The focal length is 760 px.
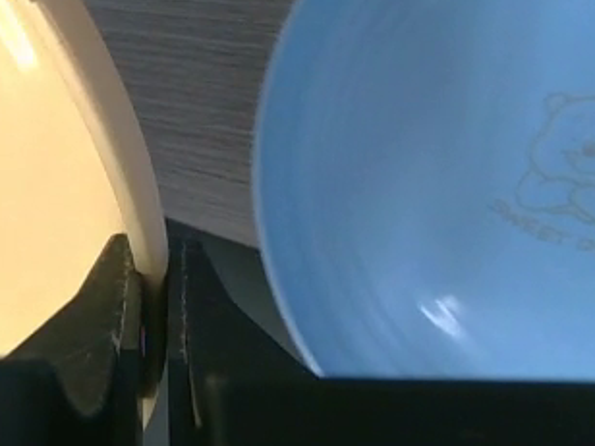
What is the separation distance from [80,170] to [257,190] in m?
0.12

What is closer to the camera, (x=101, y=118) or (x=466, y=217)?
(x=101, y=118)

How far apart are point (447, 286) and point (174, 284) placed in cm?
15.0

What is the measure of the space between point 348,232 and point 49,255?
12.7 cm

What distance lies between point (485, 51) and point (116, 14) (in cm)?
17.3

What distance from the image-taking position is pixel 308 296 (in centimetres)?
25.7

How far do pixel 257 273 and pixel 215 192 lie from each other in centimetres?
3.8

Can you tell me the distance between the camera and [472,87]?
0.24m

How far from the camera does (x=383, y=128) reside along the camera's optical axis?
252 mm

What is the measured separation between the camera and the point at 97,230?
0.14 meters

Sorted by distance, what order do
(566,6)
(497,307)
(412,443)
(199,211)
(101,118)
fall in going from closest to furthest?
1. (412,443)
2. (101,118)
3. (566,6)
4. (497,307)
5. (199,211)

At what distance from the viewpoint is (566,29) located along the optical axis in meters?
0.22

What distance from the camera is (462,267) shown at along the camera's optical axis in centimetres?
24.9

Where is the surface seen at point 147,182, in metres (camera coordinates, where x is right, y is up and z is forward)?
(-0.024, 0.006, 0.119)

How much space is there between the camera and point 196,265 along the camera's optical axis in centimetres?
12.3

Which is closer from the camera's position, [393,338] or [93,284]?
[93,284]

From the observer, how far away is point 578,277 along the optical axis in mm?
230

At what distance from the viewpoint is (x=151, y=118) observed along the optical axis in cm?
32.6

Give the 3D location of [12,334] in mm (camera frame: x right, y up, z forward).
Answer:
(-68, -27, 176)

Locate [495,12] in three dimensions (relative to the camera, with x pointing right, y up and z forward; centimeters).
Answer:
(5.8, 6.3, 23.2)

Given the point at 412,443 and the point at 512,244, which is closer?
the point at 412,443

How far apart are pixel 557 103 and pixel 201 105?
0.14m

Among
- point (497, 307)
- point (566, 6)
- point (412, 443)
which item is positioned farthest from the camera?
point (497, 307)
